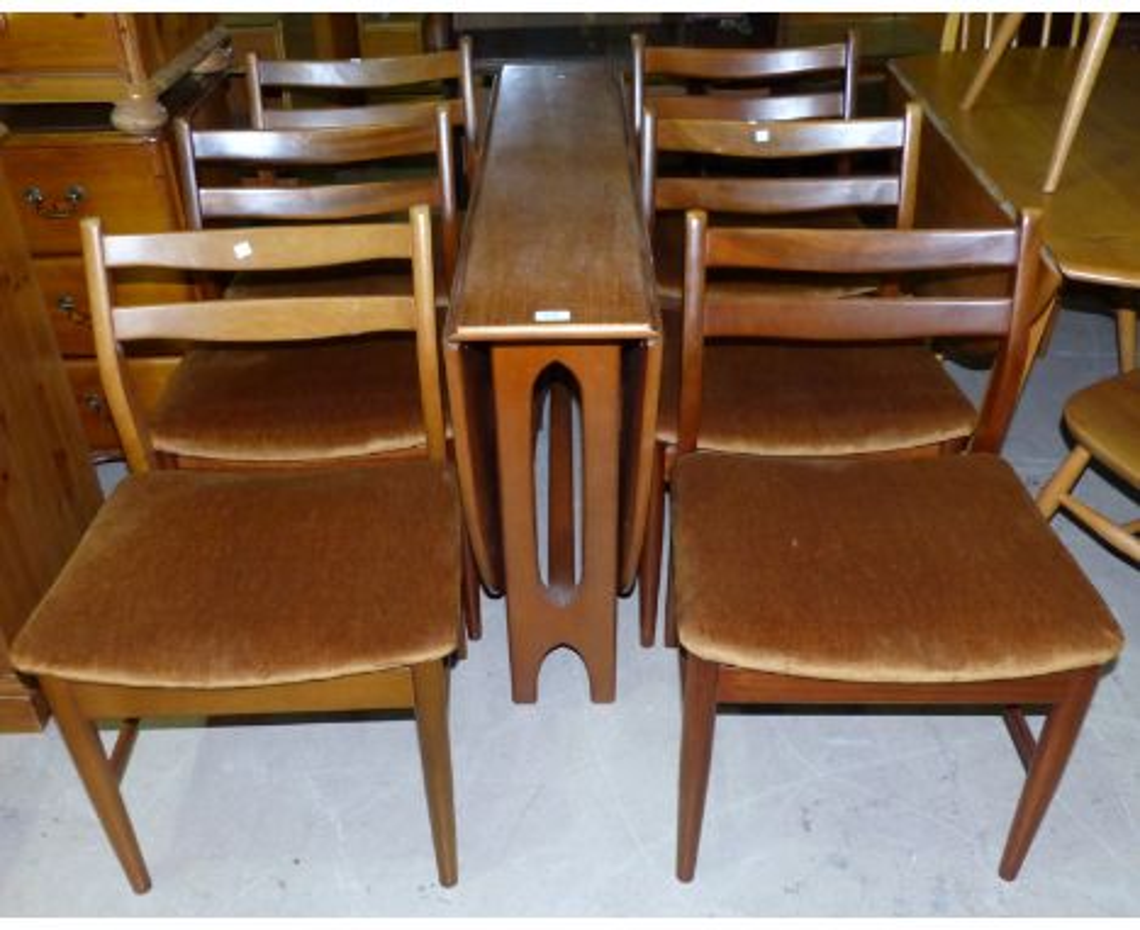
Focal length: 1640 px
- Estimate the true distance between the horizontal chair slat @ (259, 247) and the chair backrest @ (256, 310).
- About 8 cm.
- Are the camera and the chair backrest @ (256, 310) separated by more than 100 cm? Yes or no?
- Yes.
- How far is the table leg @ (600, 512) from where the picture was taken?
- About 214 cm.
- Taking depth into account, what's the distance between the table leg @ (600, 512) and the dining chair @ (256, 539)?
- About 44 cm.
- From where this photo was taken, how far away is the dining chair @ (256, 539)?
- About 201 cm.
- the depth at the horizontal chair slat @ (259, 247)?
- About 208 cm.
